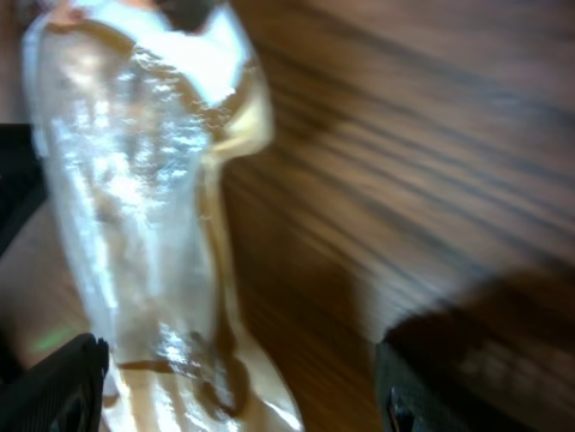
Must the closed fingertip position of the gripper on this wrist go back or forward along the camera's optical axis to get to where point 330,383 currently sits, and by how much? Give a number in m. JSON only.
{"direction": "forward", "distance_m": 0.019}

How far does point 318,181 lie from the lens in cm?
9.5

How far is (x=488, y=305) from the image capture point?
82mm

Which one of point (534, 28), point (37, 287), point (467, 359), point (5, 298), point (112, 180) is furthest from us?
point (5, 298)

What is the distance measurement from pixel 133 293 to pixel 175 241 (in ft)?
0.075

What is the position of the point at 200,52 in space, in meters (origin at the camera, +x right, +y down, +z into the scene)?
(-0.022, -0.041, 0.094)

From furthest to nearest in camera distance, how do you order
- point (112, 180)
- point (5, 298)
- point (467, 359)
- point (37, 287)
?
point (5, 298) → point (37, 287) → point (112, 180) → point (467, 359)

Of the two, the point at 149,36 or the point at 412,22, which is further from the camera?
the point at 149,36

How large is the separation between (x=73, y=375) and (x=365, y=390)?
2.89 inches

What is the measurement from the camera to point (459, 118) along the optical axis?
0.243ft

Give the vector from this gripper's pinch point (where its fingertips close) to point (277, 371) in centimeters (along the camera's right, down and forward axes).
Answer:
(0.6, 1.5, 3.1)

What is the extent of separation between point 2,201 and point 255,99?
0.378 ft

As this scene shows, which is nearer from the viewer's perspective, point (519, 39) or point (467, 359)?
point (519, 39)

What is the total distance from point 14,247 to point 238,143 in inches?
9.09

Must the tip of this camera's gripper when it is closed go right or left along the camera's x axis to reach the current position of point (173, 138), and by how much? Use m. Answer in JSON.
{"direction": "left", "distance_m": 0.021}

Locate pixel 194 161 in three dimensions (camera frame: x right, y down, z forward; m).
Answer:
(-0.025, -0.015, 0.103)

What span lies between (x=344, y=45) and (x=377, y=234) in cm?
4.1

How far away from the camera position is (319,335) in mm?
110

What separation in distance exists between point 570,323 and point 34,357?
0.361 meters

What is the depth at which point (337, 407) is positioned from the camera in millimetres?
115

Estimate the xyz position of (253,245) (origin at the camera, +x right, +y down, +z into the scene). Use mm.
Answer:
(-10, 9, 115)

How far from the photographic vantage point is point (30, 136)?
0.141 m

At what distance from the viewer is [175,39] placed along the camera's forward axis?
9.4 centimetres

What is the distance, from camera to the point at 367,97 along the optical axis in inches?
3.24

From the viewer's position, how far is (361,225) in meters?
0.092

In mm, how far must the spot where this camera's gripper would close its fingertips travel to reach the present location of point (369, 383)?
35

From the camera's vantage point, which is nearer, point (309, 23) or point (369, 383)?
point (309, 23)
